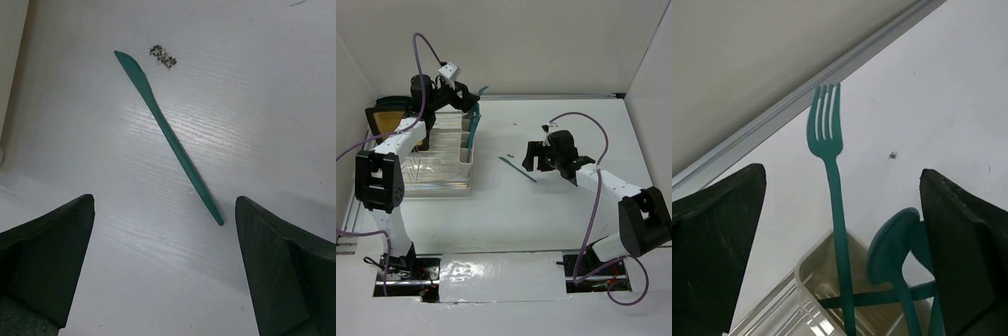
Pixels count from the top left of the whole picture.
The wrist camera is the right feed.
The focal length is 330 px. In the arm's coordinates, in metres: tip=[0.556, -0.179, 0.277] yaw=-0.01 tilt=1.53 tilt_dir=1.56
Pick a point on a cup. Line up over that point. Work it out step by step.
Cup: at (806, 265)
Spot straight below the gripper: (843, 234)
Error right in the picture ≈ -0.023 m
Error up in the picture ≈ -0.019 m
Picture right, in the arm's axes = (cos(yaw), sin(yaw)) = (cos(-0.01), sin(-0.01)) = (1.000, -0.010)
Picture up, in the arm's axes = (-sin(yaw), cos(yaw)) = (0.010, 1.000)
Move = error right · picture right + error up · picture up = -0.023 · (1.000, -0.010) + (-0.019) · (0.010, 1.000) = (-0.023, -0.019) m
Target = tip + move = (0.556, -0.179) + (-0.023, -0.019) = (0.533, -0.198) m
Distance to move = √((-0.023)² + (-0.019)²) = 0.030 m
Lined up to begin with (within 0.02 m)? 0.030 ≥ 0.02, so no
